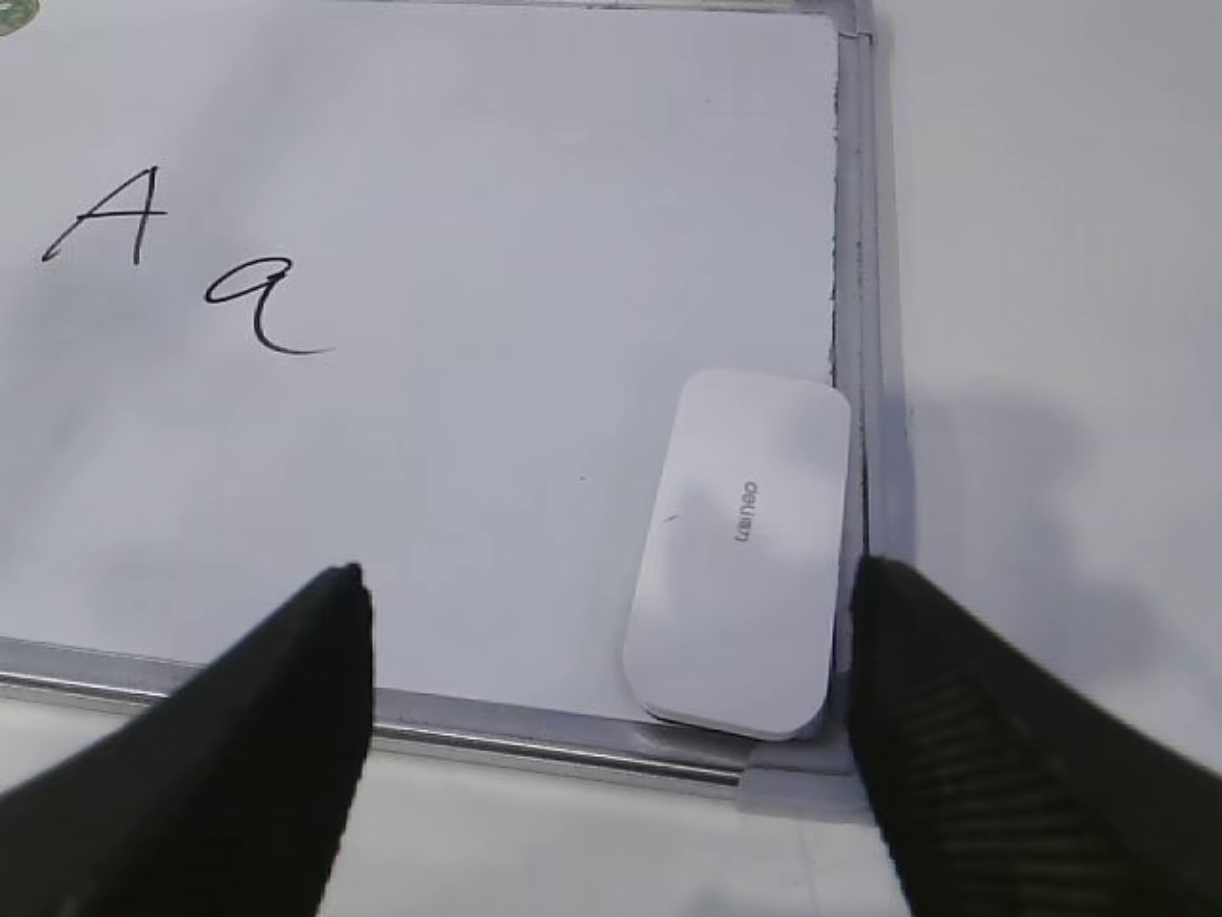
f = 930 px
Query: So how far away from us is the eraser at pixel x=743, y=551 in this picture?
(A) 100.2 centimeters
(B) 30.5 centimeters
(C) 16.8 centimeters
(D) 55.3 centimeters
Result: B
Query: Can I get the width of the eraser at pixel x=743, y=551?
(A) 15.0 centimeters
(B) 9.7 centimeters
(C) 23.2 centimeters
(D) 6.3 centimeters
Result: D
